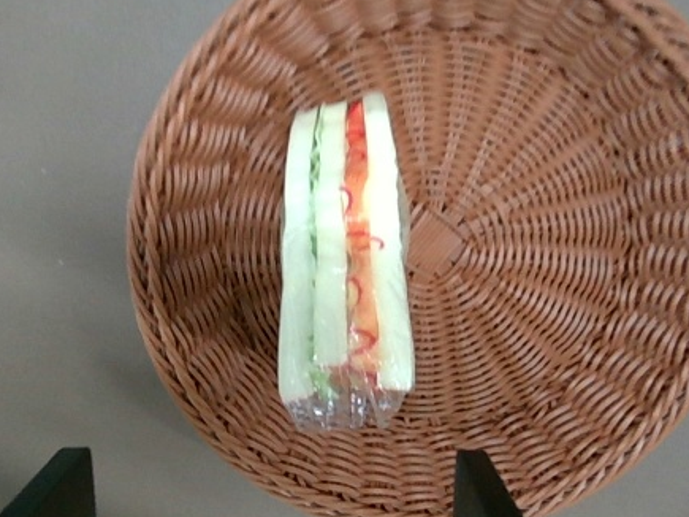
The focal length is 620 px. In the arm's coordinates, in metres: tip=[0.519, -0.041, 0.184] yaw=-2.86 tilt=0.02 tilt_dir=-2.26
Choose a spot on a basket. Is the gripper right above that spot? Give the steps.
Basket: pixel (570, 138)
Going straight down, the gripper lands at: (287, 381)
Gap right in the image: about 0.144 m
Gap up in the image: about 0.090 m
Image right, in the arm's axes = (cos(yaw), sin(yaw)) = (cos(-2.86), sin(-2.86)) = (-0.961, -0.278)
Image up, in the arm's axes = (-sin(yaw), cos(yaw)) = (0.278, -0.961)
Move = gap right * image right + gap up * image up = 0.144 * (-0.961, -0.278) + 0.090 * (0.278, -0.961) = (-0.113, -0.127) m
Target = tip + move = (0.519, -0.041) + (-0.113, -0.127) = (0.406, -0.168) m
Distance to move = sqrt((-0.113)^2 + (-0.127)^2) = 0.170 m
Lined up (within 0.02 m)? 0.170 >= 0.02, so no
